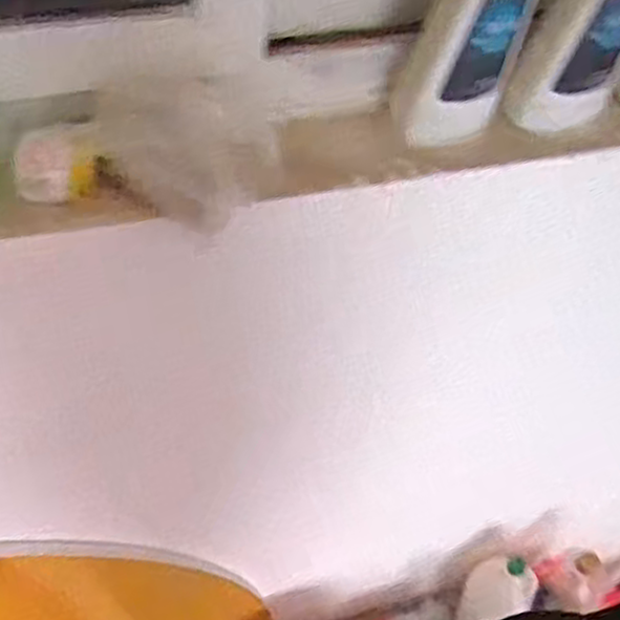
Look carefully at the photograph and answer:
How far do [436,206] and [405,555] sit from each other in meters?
0.60

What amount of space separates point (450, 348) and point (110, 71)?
0.87 meters

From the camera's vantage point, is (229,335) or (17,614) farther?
(229,335)

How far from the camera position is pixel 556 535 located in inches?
51.01

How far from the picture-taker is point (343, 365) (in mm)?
1396

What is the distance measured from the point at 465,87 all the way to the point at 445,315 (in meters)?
0.71

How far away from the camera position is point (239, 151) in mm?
539

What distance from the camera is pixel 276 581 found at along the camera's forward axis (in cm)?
142.0

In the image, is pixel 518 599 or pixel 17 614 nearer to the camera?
pixel 17 614

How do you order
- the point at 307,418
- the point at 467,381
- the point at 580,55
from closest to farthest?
the point at 580,55, the point at 467,381, the point at 307,418

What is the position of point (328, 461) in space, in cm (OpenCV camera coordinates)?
(3.3, 26.9, 141.6)

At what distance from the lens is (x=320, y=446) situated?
1.42 meters

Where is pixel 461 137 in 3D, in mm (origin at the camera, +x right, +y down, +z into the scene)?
(122, -139, 637)

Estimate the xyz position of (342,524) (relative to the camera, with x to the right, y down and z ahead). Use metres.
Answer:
(0.057, 0.378, 1.405)

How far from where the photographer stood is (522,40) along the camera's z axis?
606 millimetres

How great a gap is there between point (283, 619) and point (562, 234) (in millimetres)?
833

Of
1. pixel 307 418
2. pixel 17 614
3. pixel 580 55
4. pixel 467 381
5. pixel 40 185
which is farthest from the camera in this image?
pixel 307 418

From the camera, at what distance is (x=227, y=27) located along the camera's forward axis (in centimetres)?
52.7

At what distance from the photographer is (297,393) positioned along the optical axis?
1420 millimetres

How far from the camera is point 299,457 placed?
55.80 inches

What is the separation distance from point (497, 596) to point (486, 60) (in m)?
1.01

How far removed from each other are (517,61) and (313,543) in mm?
1014

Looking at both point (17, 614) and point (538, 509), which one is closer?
point (17, 614)
